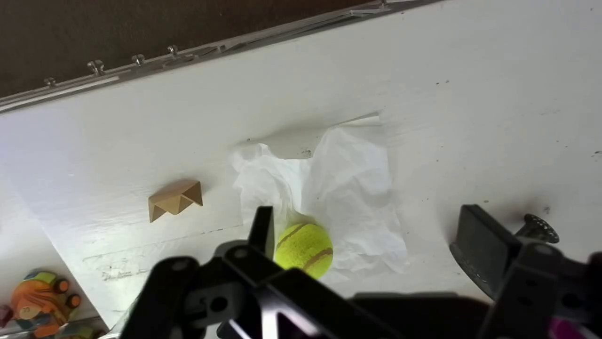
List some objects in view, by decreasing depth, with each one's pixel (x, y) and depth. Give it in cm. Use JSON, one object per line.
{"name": "orange toy car", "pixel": [40, 303], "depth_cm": 65.5}
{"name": "white tissue paper", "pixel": [344, 188], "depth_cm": 37.8}
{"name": "brown folded paper", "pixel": [174, 201], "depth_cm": 36.6}
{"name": "yellow tennis ball", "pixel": [308, 247], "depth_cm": 35.5}

